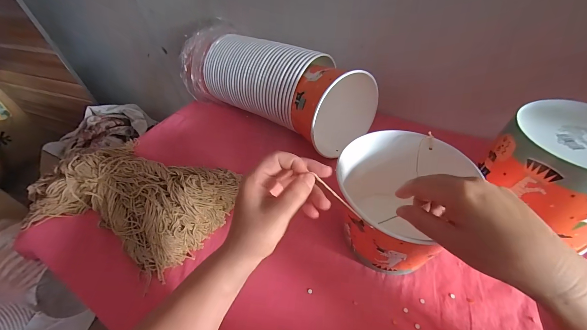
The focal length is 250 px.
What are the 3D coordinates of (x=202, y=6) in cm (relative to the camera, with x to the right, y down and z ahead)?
(-23.9, -41.9, 66.2)

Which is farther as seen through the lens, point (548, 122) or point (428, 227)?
point (548, 122)

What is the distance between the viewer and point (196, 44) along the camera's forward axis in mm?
576

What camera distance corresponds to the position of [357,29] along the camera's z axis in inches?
21.14

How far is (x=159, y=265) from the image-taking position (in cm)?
36.9

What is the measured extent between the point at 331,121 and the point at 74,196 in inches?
19.19

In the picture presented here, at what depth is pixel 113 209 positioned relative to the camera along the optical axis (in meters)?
0.405

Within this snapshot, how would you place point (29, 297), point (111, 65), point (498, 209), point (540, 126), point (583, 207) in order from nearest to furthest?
point (498, 209)
point (583, 207)
point (540, 126)
point (29, 297)
point (111, 65)

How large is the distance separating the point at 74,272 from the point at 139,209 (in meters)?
0.132

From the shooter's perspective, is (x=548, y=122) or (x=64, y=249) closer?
(x=548, y=122)

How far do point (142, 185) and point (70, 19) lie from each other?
3.953 feet

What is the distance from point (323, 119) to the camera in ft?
1.612

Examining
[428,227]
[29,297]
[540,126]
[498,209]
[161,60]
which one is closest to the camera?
[498,209]

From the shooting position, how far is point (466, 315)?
30.5 cm

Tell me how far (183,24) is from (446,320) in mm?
911

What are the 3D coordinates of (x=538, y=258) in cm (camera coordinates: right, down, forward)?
(16.3, 6.2, 16.7)

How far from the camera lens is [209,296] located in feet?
0.766

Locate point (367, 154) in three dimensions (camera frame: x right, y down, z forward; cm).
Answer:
(10.5, -1.5, 35.5)

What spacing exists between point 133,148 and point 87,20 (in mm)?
1056

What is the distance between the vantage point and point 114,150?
0.523m

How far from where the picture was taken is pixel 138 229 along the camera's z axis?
39.3cm

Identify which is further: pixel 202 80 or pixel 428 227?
pixel 202 80

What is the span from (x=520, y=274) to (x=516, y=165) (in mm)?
165
